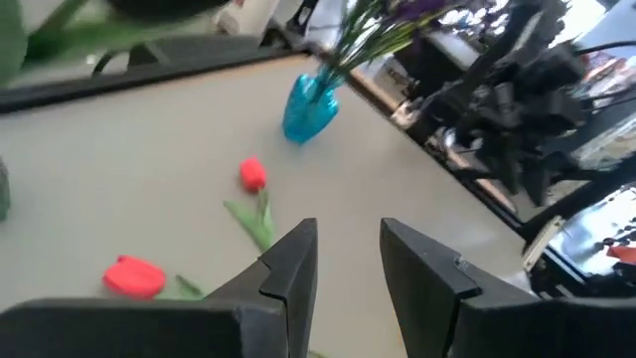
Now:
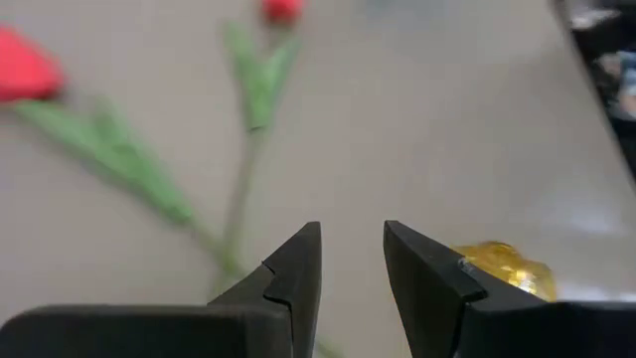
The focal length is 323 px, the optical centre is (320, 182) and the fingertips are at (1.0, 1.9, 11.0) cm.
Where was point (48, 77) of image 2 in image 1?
[159, 283]
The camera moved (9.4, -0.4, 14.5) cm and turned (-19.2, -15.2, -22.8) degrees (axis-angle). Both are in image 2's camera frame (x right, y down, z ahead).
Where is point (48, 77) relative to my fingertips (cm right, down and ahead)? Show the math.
Match in image 1: (159, 283)
Lens distortion: small
Corrected for the turn = (159, 283) rotated by (19.2, 15.2, 22.8) degrees = (253, 124)
Disparity in x = 253 - 48 = 205 px
Pixels from centre = 253 - 320 = -67 px
Depth = (focal length * move right - pixels from centre * move ahead) / disparity = (323 * 9.4 - (-67) * 14.5) / 205 = (3036.2 - (-971.5)) / 205 = 4007.7 / 205 = 19.5 cm
Right of the camera: about -16.7 cm
Down from the camera: about -6.5 cm
Offset = (right, down, depth) - fingertips = (-16.7, -6.5, 19.5) - (1.0, 1.9, 11.0) = (-17.7, -8.4, 8.5) cm
If I closed now, would that point be between the fingertips? no
